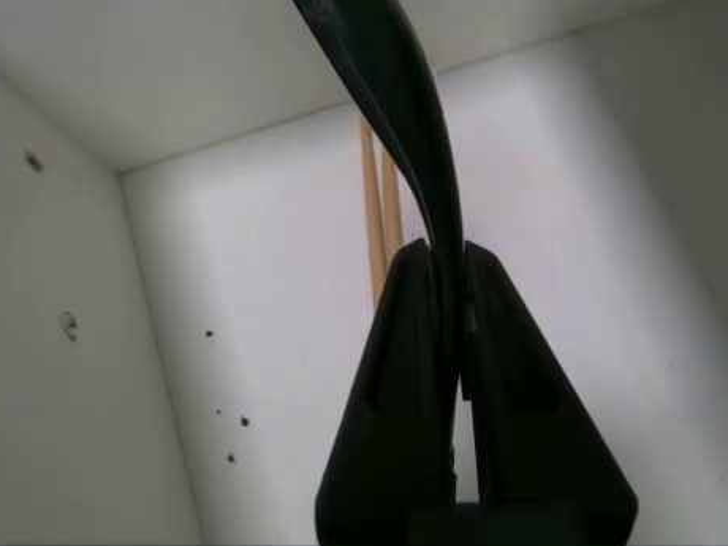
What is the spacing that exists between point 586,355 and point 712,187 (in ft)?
0.332

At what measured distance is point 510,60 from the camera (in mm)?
248

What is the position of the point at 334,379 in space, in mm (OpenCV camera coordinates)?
(-12, 45, 219)

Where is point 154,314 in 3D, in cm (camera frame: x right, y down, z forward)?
(-9.3, 1.8, 23.8)

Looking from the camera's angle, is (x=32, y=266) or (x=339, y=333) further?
(x=339, y=333)

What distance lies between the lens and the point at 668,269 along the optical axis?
0.219 m

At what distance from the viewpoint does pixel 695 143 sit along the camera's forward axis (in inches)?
9.08

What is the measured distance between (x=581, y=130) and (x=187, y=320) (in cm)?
20.2

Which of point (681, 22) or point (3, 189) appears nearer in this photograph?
point (3, 189)

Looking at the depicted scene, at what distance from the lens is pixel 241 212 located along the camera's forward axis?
0.796 ft

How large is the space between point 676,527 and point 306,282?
0.182m

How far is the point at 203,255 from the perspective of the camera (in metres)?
0.241

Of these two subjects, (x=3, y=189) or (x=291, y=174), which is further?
(x=291, y=174)

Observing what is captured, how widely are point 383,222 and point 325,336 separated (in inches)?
2.26

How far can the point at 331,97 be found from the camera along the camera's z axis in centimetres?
24.0

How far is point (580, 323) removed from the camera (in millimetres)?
217

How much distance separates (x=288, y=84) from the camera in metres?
0.224

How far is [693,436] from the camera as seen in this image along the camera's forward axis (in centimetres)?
20.1

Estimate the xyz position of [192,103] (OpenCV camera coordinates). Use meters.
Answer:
(-0.070, -0.070, 0.218)

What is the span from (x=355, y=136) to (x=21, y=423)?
0.554 ft

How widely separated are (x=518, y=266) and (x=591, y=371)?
0.178 ft
